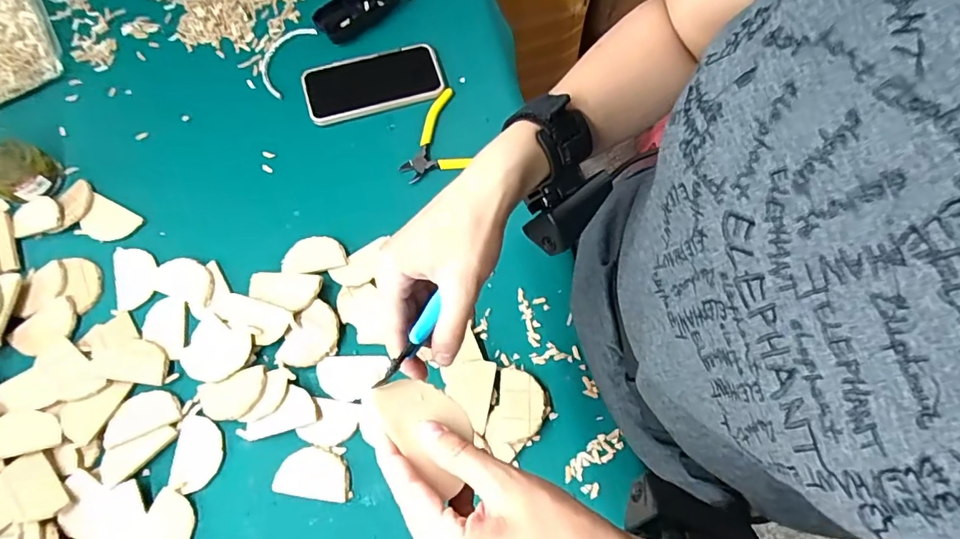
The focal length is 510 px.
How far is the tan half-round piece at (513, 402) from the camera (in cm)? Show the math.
Edges: (528, 373), (510, 444)
Real span across the line of sight ~ 7.1 cm
Span in the image = sqrt((528 - 510)**2 + (444 - 373)**2) = 73 px
Distance from the camera = focal length * real span / span in the image = 510 * 7.1 / 73 = 49.6 cm
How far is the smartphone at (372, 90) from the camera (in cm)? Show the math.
Edges: (305, 101), (440, 66)
Real span across the line of sight ~ 16.8 cm
Span in the image = sqrt((440 - 305)**2 + (101 - 66)**2) = 139 px
Distance from the camera = focal length * real span / span in the image = 510 * 16.8 / 139 = 61.6 cm
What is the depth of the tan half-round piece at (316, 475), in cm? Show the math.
Edges: (272, 479), (351, 493)
Real span across the line of sight ~ 7.4 cm
Span in the image = sqrt((351 - 272)**2 + (493 - 479)**2) = 80 px
Distance from the camera = focal length * real span / span in the image = 510 * 7.4 / 80 = 47.2 cm
